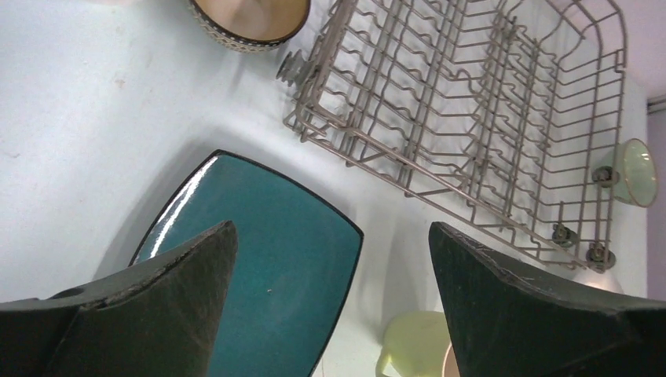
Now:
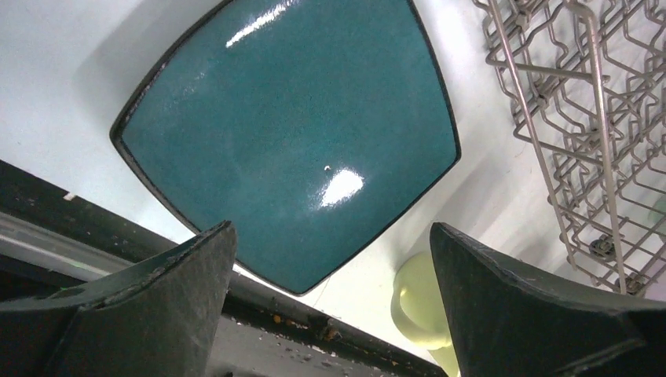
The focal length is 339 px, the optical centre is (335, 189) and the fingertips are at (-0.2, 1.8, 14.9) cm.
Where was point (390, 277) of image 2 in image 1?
[379, 352]
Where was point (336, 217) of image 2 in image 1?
[296, 322]
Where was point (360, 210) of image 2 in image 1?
[313, 308]
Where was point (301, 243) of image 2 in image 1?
[277, 357]
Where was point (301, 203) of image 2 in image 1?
[262, 324]
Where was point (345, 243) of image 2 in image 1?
[313, 340]
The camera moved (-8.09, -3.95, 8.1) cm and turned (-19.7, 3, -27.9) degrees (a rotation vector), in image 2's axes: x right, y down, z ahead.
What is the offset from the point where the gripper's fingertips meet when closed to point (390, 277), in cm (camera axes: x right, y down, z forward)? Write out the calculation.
In image 1: (379, 352)
Lens distortion: small
Corrected for the turn = (379, 352) rotated by (19.7, -3, 27.9) degrees = (311, 226)
Disparity in x = 311 - 390 = -79 px
Pixels from centre = 311 - 335 = -24 px
Depth = (focal length · move right - pixels from centre · move ahead) / disparity = (339 · (-8.09) - (-24) · 8.1) / (-79) = (-2742.51 - (-194.4)) / (-79) = -2548.11 / (-79) = 32.3 cm
Right of the camera = (x - centre x) · depth / focal length = (390 - 335) · 32.3 / 339 = 5.2 cm
Down from the camera = (y - centre y) · depth / focal length = (277 - 189) · 32.3 / 339 = 8.4 cm
Offset = (right, down, depth) - fingertips = (5.2, 8.4, 32.3) - (-0.2, 1.8, 14.9) = (5.4, 6.6, 17.4) cm
Between the fingers? no
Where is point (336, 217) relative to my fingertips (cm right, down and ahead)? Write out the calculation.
In image 1: (296, 322)
Lens distortion: small
Corrected for the turn = (296, 322) rotated by (19.7, -3, 27.9) degrees = (253, 169)
Disparity in x = 253 - 336 = -83 px
Pixels from centre = 253 - 335 = -82 px
Depth = (focal length · move right - pixels from centre · move ahead) / disparity = (339 · (-8.09) - (-82) · 8.1) / (-83) = (-2742.51 - (-664.2)) / (-83) = -2078.31 / (-83) = 25.0 cm
Right of the camera = (x - centre x) · depth / focal length = (336 - 335) · 25.0 / 339 = 0.1 cm
Down from the camera = (y - centre y) · depth / focal length = (217 - 189) · 25.0 / 339 = 2.1 cm
Offset = (right, down, depth) - fingertips = (0.1, 2.1, 25.0) - (-0.2, 1.8, 14.9) = (0.3, 0.3, 10.1) cm
Between the fingers? no
